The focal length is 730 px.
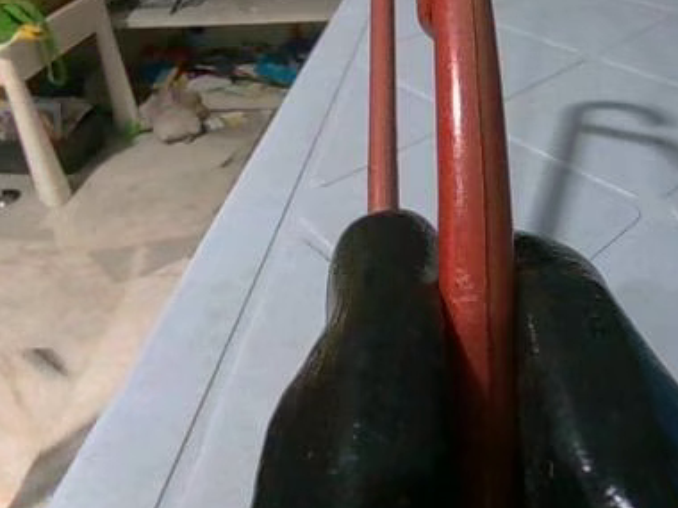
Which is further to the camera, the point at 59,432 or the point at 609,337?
the point at 59,432

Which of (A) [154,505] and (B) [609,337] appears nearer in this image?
(B) [609,337]

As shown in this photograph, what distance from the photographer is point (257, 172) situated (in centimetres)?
31.9

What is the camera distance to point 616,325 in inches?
2.64

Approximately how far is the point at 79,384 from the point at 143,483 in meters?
1.17

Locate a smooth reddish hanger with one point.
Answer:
(457, 57)

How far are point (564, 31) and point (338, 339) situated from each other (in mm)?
429

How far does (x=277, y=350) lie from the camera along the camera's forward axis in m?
0.22

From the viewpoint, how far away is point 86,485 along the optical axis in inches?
7.39

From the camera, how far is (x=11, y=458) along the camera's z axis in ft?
3.81

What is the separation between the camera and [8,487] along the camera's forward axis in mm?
1117

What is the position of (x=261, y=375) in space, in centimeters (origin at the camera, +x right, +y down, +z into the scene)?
(-2.2, 3.4, 21.2)

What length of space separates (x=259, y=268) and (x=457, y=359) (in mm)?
190

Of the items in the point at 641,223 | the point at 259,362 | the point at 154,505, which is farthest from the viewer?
the point at 641,223

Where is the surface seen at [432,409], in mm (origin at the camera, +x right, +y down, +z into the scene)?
(8, 13, 61)

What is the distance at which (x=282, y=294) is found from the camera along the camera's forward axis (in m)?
0.24

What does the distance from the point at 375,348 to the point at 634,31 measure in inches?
17.39

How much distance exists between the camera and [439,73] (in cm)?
9.1
